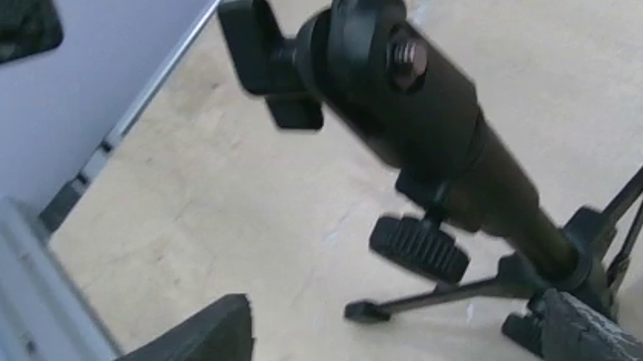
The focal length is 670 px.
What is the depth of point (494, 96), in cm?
32.7
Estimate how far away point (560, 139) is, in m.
0.30
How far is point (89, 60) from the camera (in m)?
0.49
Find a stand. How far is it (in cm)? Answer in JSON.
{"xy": [361, 65], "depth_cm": 10.4}
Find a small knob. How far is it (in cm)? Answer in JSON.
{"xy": [407, 240], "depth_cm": 14.7}
